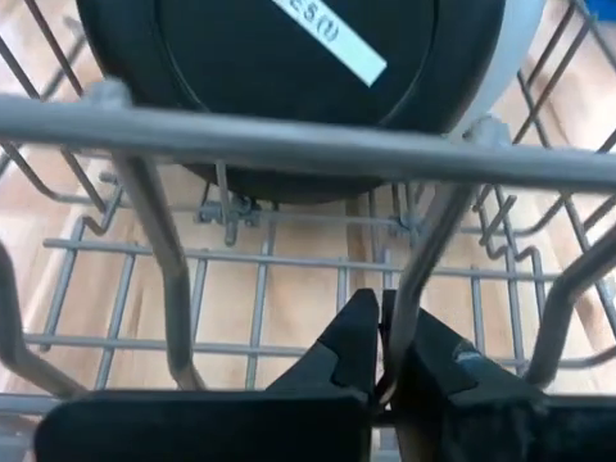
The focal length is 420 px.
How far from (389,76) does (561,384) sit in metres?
0.174

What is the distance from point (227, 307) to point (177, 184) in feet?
0.307

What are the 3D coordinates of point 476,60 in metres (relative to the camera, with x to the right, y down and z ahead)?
(0.069, -0.070, 0.164)

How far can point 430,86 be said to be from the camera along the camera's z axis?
0.170 meters

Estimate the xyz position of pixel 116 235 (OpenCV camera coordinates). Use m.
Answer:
(-0.110, 0.003, 0.247)

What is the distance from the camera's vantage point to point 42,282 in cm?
23.4

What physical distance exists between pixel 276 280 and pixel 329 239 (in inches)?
1.61

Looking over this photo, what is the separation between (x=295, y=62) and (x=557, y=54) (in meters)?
0.304

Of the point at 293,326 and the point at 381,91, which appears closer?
the point at 381,91

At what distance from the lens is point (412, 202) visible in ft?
0.820

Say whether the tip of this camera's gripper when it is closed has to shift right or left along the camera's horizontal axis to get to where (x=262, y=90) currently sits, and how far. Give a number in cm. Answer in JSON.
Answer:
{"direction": "left", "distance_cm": 3.8}

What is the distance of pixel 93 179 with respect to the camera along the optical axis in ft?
0.852

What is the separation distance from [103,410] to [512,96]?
36.0cm

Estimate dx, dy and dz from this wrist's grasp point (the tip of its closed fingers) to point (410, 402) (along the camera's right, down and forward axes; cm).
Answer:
(0.0, 1.3, -3.1)

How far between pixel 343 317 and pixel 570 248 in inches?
8.79

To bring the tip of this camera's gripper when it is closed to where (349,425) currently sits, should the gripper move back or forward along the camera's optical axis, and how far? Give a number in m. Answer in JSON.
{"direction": "back", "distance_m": 0.074}

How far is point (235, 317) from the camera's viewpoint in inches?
8.73

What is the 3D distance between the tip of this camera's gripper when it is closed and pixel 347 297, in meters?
0.119

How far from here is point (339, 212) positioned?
258 mm

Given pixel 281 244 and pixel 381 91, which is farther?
pixel 281 244

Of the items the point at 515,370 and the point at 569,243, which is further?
the point at 569,243

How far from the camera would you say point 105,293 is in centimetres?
23.0

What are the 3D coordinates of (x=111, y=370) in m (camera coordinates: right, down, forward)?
(-0.095, 0.068, 0.207)

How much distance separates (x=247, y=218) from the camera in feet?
0.807

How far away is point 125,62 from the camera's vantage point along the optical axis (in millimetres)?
179
